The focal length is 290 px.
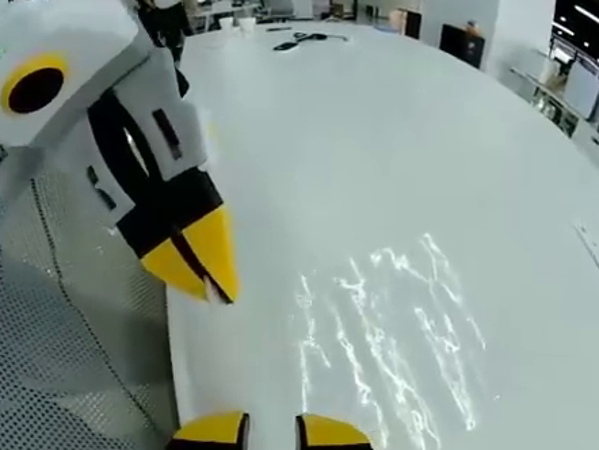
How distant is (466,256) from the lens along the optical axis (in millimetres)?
246

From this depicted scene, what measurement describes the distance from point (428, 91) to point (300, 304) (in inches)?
23.39

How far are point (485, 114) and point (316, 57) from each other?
17.51 inches

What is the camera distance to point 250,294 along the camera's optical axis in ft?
0.69

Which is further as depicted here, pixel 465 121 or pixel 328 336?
pixel 465 121

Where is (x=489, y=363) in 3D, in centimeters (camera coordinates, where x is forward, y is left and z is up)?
(17.4, -16.0, -10.2)

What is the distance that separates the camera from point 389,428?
146 mm

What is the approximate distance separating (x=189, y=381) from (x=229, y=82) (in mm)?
557

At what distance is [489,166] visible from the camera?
36.7 cm

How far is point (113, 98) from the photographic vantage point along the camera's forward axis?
0.312 feet

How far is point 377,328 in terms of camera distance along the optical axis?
0.20 metres

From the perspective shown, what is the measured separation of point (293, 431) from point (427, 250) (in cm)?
19.3

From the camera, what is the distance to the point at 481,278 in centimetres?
22.9

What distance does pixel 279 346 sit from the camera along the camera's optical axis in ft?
0.61

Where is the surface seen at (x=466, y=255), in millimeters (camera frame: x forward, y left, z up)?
(246, -166, -23)

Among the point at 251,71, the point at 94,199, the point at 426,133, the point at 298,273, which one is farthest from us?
the point at 251,71

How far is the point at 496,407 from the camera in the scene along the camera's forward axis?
14.9cm

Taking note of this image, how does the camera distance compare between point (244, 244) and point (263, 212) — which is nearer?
point (244, 244)

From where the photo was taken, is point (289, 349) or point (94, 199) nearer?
point (94, 199)

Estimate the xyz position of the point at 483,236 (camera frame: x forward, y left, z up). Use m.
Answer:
(0.266, -0.201, -0.003)

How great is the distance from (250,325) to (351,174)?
0.20m

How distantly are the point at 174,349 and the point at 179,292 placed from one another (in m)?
0.05

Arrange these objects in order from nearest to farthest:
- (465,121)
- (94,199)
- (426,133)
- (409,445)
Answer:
(94,199) < (409,445) < (426,133) < (465,121)
